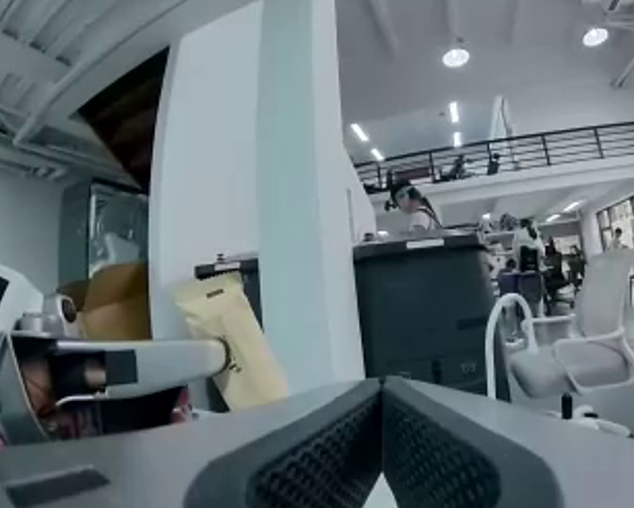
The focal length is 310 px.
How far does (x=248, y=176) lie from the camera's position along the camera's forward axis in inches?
84.11

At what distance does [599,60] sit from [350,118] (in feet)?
18.563

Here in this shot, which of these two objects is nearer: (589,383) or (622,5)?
(589,383)

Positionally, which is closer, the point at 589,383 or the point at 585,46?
the point at 589,383

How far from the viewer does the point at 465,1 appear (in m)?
4.108

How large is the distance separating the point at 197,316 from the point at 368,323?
897 mm

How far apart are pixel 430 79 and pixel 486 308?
6.246 meters

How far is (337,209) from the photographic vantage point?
0.969 meters

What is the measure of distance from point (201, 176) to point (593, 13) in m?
6.947

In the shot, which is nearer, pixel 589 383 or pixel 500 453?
pixel 500 453

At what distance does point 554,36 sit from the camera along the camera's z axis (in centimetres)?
431.4

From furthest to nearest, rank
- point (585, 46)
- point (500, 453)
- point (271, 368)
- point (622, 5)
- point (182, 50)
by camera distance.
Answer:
point (585, 46) → point (622, 5) → point (182, 50) → point (271, 368) → point (500, 453)

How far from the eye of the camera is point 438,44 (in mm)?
5376

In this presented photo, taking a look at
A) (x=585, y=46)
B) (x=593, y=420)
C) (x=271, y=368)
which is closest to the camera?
(x=271, y=368)

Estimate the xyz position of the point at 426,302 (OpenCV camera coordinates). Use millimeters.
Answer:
(367, 170, 1012)

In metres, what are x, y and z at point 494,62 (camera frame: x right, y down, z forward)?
(3.522, -3.991, 5.067)

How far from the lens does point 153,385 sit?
17.2cm

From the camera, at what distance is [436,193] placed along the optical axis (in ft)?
18.947

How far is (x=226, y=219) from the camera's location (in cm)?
189.5

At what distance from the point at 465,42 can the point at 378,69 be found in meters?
1.951

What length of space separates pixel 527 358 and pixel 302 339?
0.933 metres

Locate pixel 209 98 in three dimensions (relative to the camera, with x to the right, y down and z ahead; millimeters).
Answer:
(-685, -931, 1794)

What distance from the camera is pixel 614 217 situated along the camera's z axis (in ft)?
15.548
